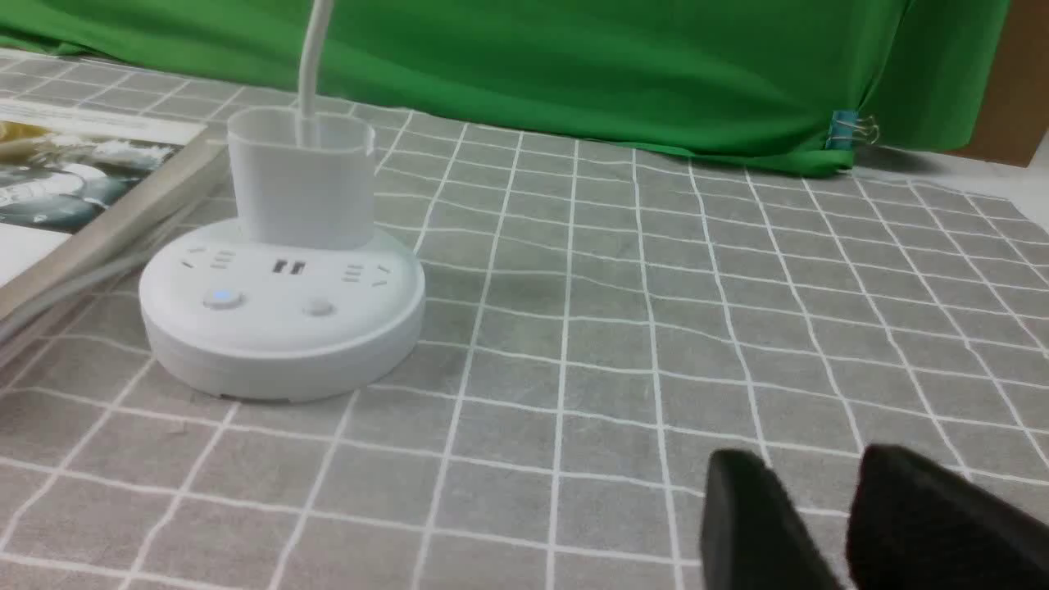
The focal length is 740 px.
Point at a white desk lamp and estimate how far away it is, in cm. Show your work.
Position in the image: (283, 319)
Endpoints: (155, 254), (372, 182)
Apparent size = √((372 − 155)² + (254 − 182)²) = 229 px
Physical size ≈ 11.4 cm
Depth = focal length × physical size / apparent size = 740 × 11.4 / 229 = 36.8 cm
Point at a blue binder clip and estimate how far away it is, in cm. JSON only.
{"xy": [849, 130], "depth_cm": 65.9}
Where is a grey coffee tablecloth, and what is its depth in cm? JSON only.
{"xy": [574, 369], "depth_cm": 39.5}
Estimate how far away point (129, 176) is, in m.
0.418
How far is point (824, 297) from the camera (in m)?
0.494
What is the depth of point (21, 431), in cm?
30.9
